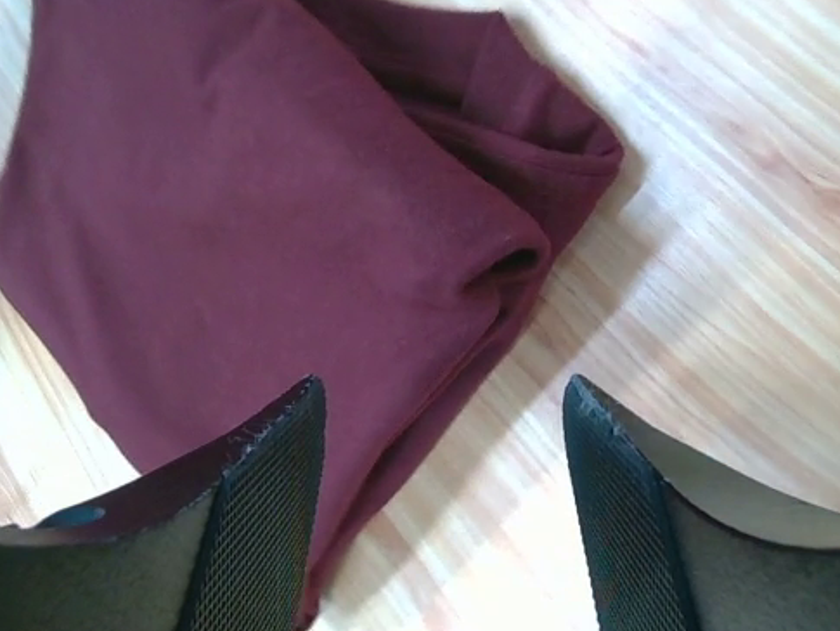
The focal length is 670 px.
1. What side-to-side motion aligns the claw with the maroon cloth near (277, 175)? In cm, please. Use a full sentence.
The sideways correction needed to align the end effector with the maroon cloth is 4.8 cm to the left.
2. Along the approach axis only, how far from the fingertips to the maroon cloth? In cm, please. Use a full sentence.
The axial distance from the jaws to the maroon cloth is 7.2 cm.
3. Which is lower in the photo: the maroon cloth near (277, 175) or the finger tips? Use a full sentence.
In the photo, the finger tips appear lower than the maroon cloth near (277, 175).
